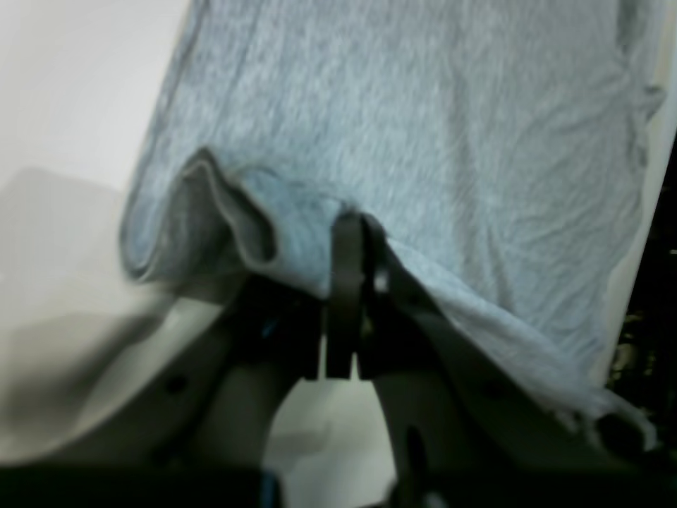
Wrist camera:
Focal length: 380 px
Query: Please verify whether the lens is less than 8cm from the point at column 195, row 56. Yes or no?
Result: no
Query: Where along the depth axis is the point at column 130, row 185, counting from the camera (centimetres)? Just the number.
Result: 12.5
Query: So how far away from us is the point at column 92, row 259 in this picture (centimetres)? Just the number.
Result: 12.5
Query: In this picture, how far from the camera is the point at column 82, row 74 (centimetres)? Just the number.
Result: 11.6
